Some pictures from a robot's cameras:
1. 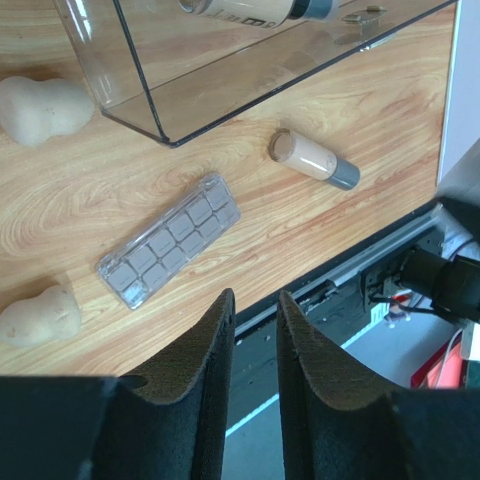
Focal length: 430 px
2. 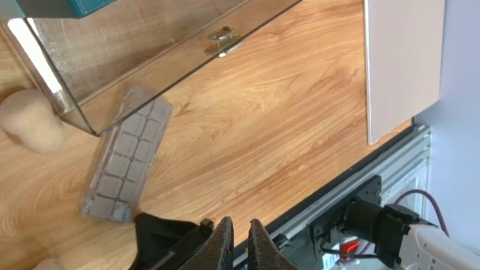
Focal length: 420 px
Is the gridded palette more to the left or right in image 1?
Left
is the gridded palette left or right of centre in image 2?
Left
